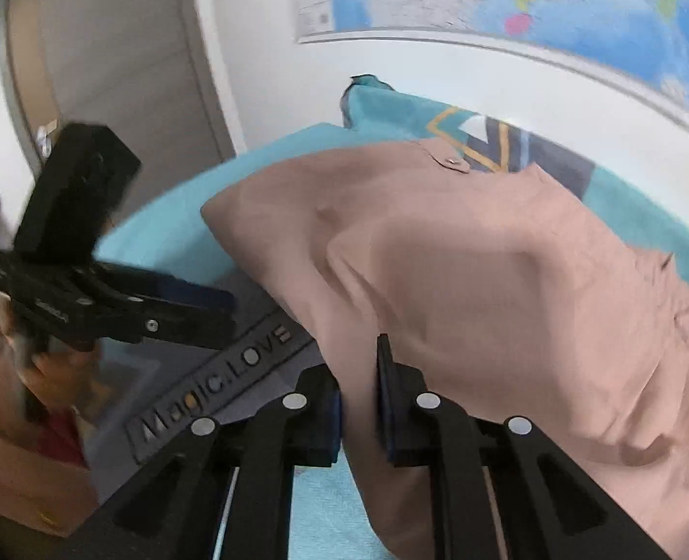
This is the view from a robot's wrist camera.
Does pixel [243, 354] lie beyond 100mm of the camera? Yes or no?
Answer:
Yes.
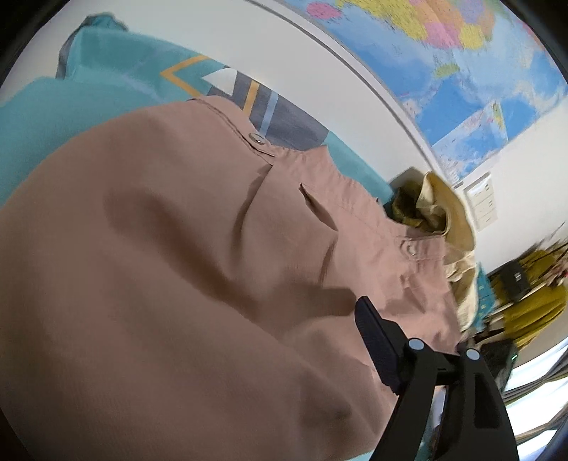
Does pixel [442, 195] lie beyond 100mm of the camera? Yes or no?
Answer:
Yes.
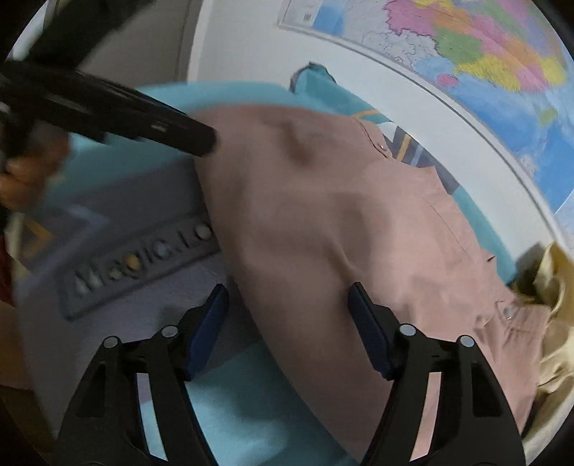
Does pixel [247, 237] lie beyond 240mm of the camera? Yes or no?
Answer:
No.
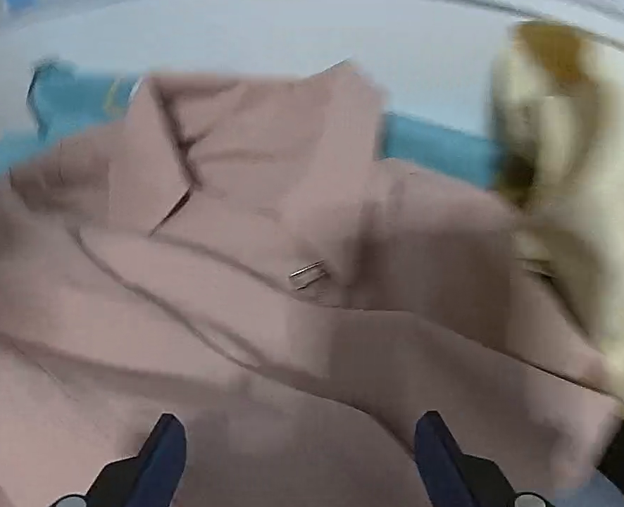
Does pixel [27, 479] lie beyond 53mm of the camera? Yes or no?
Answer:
Yes.
